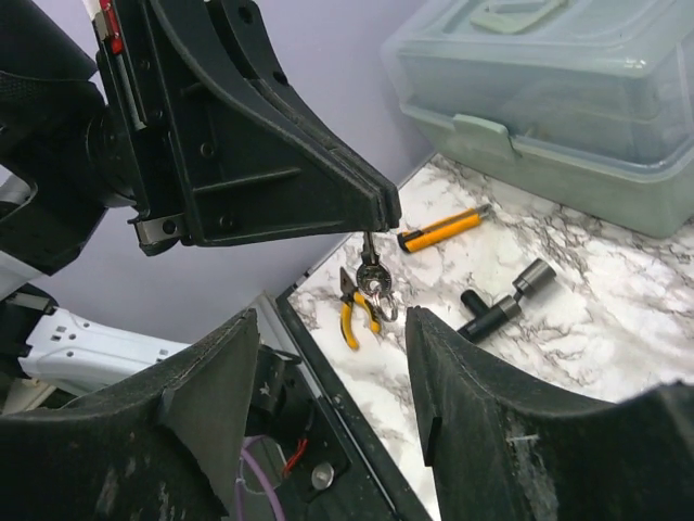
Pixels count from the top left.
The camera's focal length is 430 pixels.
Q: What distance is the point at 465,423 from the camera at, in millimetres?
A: 75 millimetres
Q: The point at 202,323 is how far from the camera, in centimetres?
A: 76.8 centimetres
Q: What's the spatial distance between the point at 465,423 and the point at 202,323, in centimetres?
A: 75.4 centimetres
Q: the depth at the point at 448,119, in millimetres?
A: 566 millimetres
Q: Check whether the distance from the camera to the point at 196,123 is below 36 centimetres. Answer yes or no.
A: yes
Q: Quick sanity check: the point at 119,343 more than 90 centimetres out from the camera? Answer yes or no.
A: no
